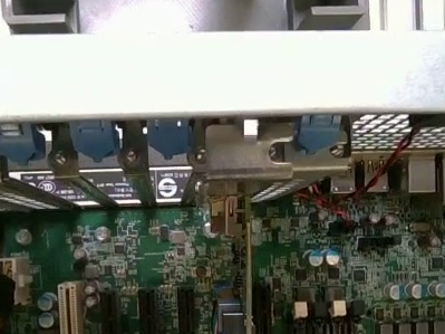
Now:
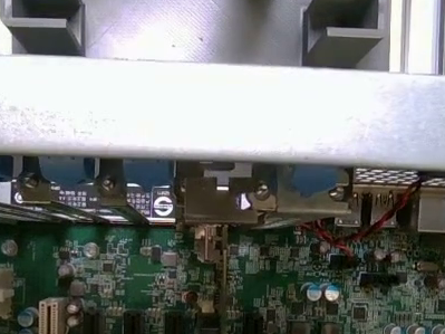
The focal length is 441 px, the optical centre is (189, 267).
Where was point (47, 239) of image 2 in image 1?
[60, 226]
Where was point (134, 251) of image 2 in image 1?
[143, 232]
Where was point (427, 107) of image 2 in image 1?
[416, 59]
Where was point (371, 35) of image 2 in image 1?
[354, 11]
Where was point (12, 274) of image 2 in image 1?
[29, 261]
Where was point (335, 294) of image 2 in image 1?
[335, 258]
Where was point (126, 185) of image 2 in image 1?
[148, 156]
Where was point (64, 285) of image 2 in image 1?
[78, 269]
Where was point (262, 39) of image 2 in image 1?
[249, 23]
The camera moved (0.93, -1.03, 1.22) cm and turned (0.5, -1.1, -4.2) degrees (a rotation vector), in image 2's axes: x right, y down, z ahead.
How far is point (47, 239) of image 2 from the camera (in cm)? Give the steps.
Match in image 1: (60, 226)
Lens distortion: small
Without the rotation = (60, 226) rotated by (-0.5, 1.1, 4.2) degrees = (72, 221)
Parallax in x = 72 - 47 = 25 px
Pixels from centre = 72 - 189 = -117 px
Depth = (focal length * move right - pixels from centre * move ahead) / parallax = (441 * 0.93 - (-117) * 1.22) / 25 = (410.13 - (-142.74)) / 25 = 552.87 / 25 = 22.1 cm
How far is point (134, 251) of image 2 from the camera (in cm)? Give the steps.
Match in image 1: (143, 232)
Lens distortion: small
Without the rotation = (143, 232) rotated by (-0.5, 1.1, 4.2) degrees = (154, 233)
Parallax in x = 154 - 134 = 20 px
Pixels from centre = 154 - 189 = -35 px
Depth = (focal length * move right - pixels from centre * move ahead) / parallax = (441 * 0.93 - (-35) * 1.22) / 20 = (410.13 - (-42.7)) / 20 = 452.83 / 20 = 22.6 cm
